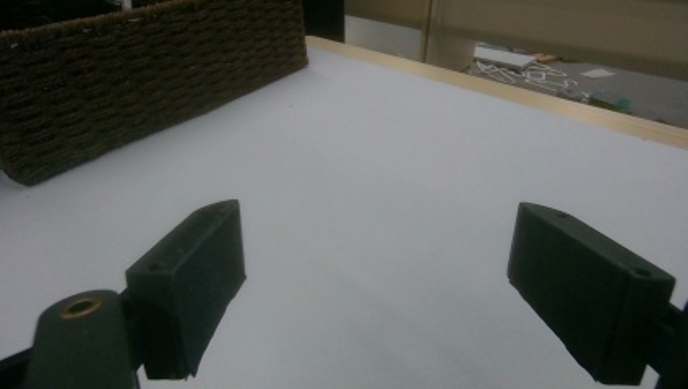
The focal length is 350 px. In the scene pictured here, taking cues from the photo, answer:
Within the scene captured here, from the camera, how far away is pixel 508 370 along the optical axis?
0.614ft

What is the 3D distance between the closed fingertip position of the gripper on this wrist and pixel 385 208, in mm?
175

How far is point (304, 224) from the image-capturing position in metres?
0.27

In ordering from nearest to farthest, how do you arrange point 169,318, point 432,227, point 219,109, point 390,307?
point 169,318, point 390,307, point 432,227, point 219,109

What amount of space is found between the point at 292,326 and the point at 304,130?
8.98 inches

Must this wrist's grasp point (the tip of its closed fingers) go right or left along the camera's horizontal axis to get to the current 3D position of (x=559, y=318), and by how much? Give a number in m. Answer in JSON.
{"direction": "right", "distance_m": 0.043}

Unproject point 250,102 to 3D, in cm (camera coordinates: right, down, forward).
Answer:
(-11.5, -11.4, 43.9)

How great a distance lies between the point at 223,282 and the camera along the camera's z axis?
8.7 centimetres

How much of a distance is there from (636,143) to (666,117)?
1.71 m

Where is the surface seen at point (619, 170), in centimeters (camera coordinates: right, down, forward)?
(24.6, -2.1, 31.2)

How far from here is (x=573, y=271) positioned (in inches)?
3.09

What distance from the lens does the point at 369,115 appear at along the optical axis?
0.40 meters

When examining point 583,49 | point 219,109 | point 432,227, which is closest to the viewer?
point 432,227

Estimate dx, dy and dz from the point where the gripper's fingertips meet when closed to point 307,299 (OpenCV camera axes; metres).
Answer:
(-0.032, 0.060, 0.112)

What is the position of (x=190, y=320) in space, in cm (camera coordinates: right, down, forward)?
(-3.1, 2.5, 7.1)

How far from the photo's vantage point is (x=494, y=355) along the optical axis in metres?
0.19

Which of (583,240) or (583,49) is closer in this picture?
(583,240)

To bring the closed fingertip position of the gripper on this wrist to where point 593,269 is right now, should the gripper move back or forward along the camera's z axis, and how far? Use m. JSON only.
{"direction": "back", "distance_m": 0.039}

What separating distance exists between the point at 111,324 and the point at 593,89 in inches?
87.41

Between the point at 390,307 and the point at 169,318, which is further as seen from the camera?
the point at 390,307

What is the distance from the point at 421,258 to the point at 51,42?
34.7cm

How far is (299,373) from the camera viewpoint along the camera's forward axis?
19.0 centimetres

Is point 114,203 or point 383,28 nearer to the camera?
point 114,203

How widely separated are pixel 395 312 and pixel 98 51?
13.39 inches

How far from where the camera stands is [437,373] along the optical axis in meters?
0.19

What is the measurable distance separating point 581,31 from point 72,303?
168.4 cm

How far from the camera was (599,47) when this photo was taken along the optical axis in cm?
129.6
